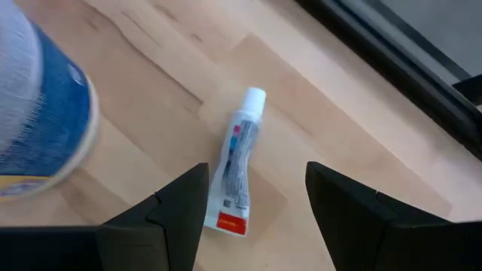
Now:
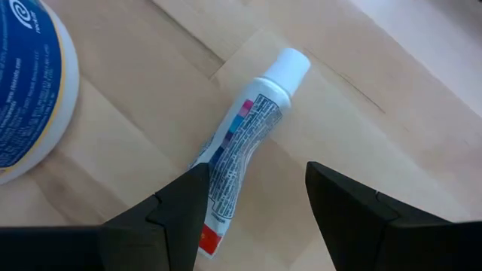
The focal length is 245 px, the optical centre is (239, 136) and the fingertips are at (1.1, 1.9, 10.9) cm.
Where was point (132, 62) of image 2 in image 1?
[139, 105]
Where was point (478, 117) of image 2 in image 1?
[376, 140]
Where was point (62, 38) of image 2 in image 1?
[91, 90]
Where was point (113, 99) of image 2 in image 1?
[125, 131]
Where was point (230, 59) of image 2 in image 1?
[208, 101]
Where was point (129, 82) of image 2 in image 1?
[136, 119]
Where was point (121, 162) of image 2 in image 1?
[131, 177]
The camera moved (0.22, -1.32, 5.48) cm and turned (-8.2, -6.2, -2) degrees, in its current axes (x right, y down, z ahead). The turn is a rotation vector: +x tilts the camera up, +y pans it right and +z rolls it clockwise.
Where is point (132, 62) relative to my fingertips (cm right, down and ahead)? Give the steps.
In image 1: (139, 105)
Lens distortion: small
Corrected for the turn = (139, 105) rotated by (8.2, 6.2, 2) degrees = (168, 67)
Shift in x = 168 - 132 = 36 px
Pixels from centre = 168 - 239 = -71 px
Depth = (focal length * move right - pixels from centre * move ahead) / shift = (245 * 0.22 - (-71) * 5.48) / 36 = (53.9 - (-389.08)) / 36 = 442.98 / 36 = 12.3 cm
Right of the camera = (x - centre x) * depth / focal length = (132 - 239) * 12.3 / 245 = -5.4 cm
Down from the camera = (y - centre y) * depth / focal length = (62 - 136) * 12.3 / 245 = -3.7 cm
From the fingertips = (right, down, depth) - fingertips = (-5.4, -3.7, 12.3) - (1.1, 1.9, 10.9) = (-6.5, -5.6, 1.4) cm
Is that point where the fingertips would close? no
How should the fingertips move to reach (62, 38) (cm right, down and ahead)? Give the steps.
In image 1: (91, 90)
Lens distortion: small
Corrected for the turn = (91, 90) rotated by (8.2, 6.2, 2) degrees = (123, 52)
Shift in x = 123 - 62 = 61 px
Pixels from centre = 123 - 239 = -116 px
Depth = (focal length * move right - pixels from centre * move ahead) / shift = (245 * 0.22 - (-116) * 5.48) / 61 = (53.9 - (-635.68)) / 61 = 689.58 / 61 = 11.3 cm
Right of the camera ~ -8.3 cm
Down from the camera ~ -4.6 cm
From the fingertips = (right, down, depth) - fingertips = (-8.3, -4.6, 11.3) - (1.1, 1.9, 10.9) = (-9.4, -6.5, 0.4) cm
Is that point where the fingertips would close? no
